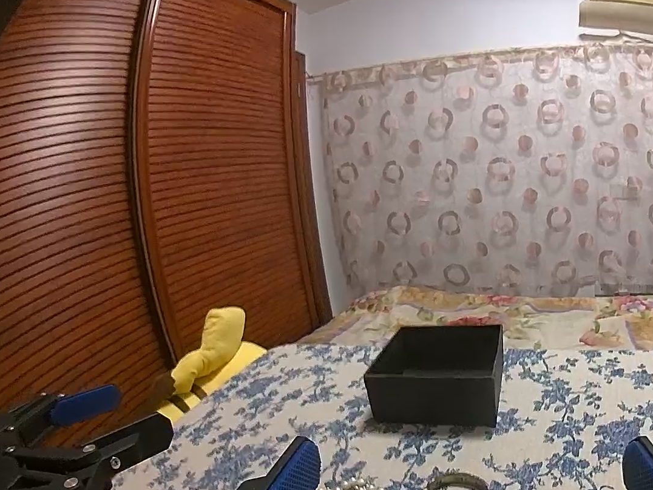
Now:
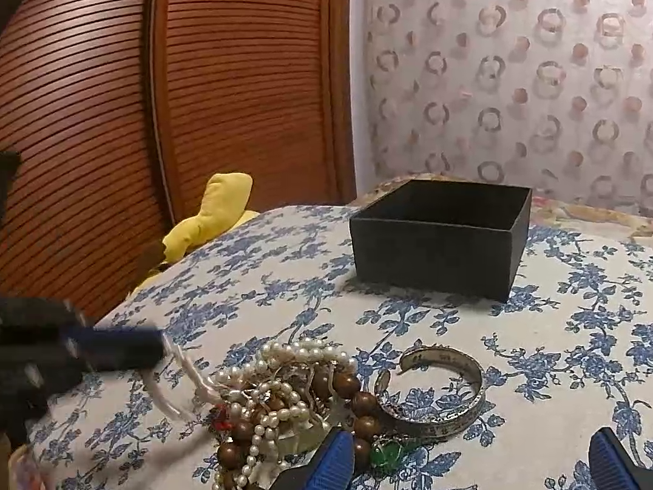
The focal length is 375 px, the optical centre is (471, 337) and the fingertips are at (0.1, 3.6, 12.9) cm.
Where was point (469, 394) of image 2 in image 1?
out of view
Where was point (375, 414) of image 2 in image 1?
out of view
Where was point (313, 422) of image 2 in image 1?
out of view
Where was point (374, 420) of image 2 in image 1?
out of view
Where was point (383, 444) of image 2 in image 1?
out of view
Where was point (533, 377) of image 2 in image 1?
[525, 483]
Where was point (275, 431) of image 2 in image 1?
out of view
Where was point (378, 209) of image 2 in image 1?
[381, 363]
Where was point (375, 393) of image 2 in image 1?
out of view
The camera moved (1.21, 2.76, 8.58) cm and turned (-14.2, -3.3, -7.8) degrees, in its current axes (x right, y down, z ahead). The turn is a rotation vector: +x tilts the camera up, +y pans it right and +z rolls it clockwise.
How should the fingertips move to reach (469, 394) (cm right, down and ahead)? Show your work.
In image 1: out of view, so can't triangulate
Estimated depth ≈ 20.5 cm
Right of the camera = (x − centre x) × depth / focal length = (469 − 471) × 20.5 / 375 = -0.1 cm
Down from the camera = (y − centre y) × depth / focal length = (394 − 337) × 20.5 / 375 = 3.1 cm
Offset = (right, down, depth) − fingertips = (-0.1, 3.1, 20.5) − (0.1, 3.6, 12.9) = (-0.2, -0.5, 7.6) cm
Between the fingers? no
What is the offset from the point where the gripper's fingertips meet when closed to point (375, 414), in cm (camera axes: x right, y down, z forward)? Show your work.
In image 1: out of view, so can't triangulate
Estimated depth ≈ 17.8 cm
Right of the camera ≈ -4.8 cm
Down from the camera ≈ 3.8 cm
Offset = (right, down, depth) − fingertips = (-4.8, 3.8, 17.8) − (0.1, 3.6, 12.9) = (-4.9, 0.2, 4.9) cm
Between the fingers? no
